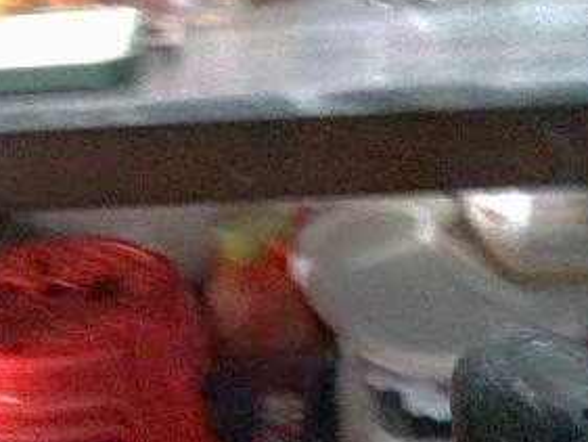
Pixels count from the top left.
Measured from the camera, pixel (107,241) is 97 cm away.
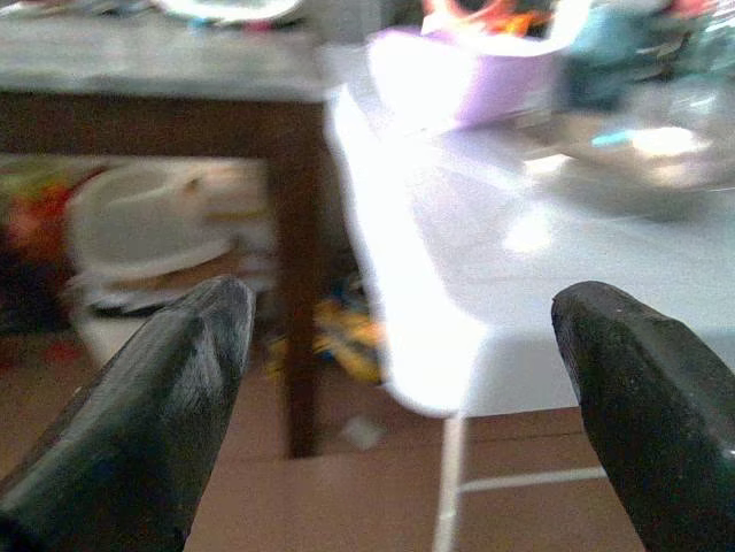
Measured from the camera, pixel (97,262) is 92 cm away.
